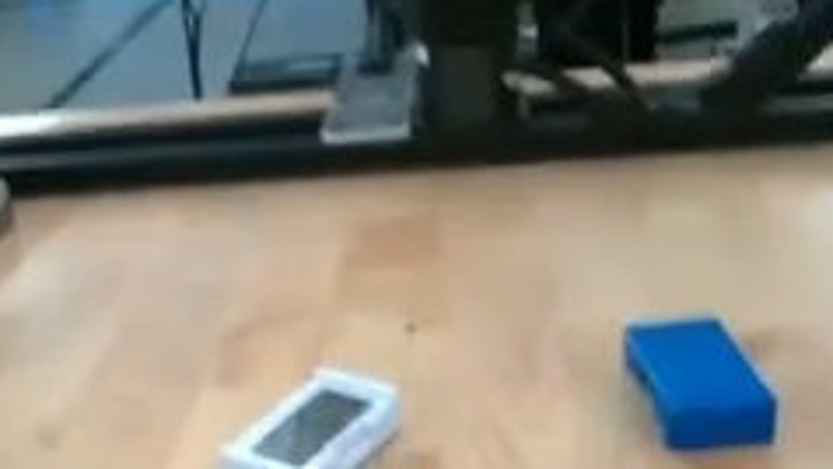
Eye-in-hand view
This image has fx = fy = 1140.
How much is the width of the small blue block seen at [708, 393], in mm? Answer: About 37 millimetres across.
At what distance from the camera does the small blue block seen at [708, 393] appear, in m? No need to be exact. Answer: Roughly 0.36 metres.
